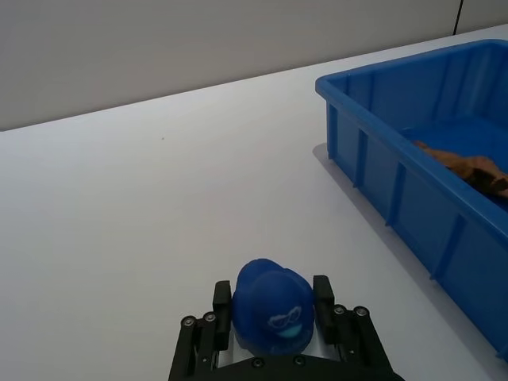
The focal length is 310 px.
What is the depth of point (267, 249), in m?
0.216
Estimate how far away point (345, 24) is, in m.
0.471
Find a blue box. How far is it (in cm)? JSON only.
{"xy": [373, 75], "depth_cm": 25.5}
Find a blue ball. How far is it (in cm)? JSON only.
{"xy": [271, 306], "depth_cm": 14.3}
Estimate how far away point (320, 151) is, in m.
0.297
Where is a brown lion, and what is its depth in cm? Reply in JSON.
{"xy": [468, 167], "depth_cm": 20.8}
